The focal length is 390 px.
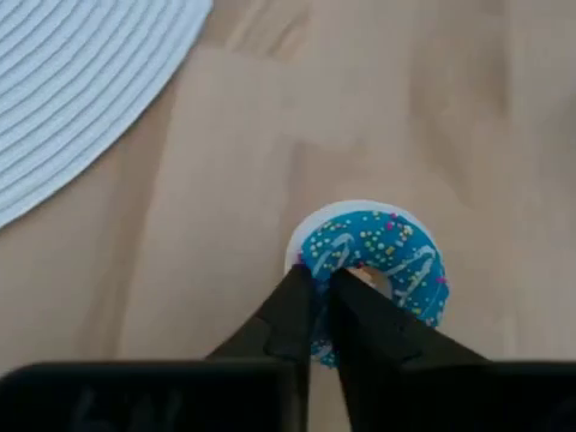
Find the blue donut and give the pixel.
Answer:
(373, 270)

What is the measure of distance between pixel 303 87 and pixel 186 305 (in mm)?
94

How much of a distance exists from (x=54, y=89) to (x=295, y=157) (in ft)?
0.293

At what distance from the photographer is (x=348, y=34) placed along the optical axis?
0.545 feet

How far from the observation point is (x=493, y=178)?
6.31 inches

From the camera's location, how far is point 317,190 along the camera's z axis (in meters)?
0.146

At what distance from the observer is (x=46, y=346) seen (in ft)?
0.389

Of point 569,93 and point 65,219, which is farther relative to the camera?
point 569,93

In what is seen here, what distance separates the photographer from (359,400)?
76mm

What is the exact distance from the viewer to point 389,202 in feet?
0.491

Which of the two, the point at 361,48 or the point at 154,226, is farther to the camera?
the point at 361,48

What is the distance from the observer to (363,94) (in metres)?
0.160

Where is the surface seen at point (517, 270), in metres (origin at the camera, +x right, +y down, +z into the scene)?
(0.090, 0.021, 0.152)

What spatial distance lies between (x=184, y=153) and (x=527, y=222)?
139 millimetres

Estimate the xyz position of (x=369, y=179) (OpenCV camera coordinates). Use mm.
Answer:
(31, -14, 151)

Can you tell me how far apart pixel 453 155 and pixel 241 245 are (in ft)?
0.308

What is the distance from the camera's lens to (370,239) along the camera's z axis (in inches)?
4.08

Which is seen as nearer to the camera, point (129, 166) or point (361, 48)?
point (129, 166)
